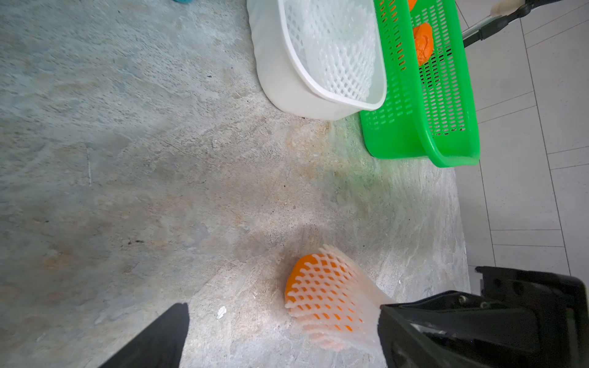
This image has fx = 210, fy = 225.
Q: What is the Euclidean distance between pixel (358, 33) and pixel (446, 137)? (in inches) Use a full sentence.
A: A straight line from pixel (358, 33) to pixel (446, 137) would be 12.1 inches long.
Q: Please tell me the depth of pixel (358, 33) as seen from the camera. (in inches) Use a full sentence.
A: The camera is separated from pixel (358, 33) by 8.6 inches.
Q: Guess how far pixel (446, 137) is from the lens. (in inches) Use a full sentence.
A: Relative to the camera, pixel (446, 137) sits at a depth of 15.9 inches.
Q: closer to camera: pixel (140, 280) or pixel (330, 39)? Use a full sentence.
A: Of the two, pixel (140, 280) and pixel (330, 39), the one nearest the camera is pixel (140, 280).
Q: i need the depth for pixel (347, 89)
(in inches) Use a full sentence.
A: The distance between the lens and pixel (347, 89) is 8.4 inches.
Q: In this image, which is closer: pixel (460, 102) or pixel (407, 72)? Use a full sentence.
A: Comparing pixel (460, 102) with pixel (407, 72), the nearer to the camera is pixel (407, 72).
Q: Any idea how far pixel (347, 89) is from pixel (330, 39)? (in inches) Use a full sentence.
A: Pixel (347, 89) and pixel (330, 39) are 1.9 inches apart.
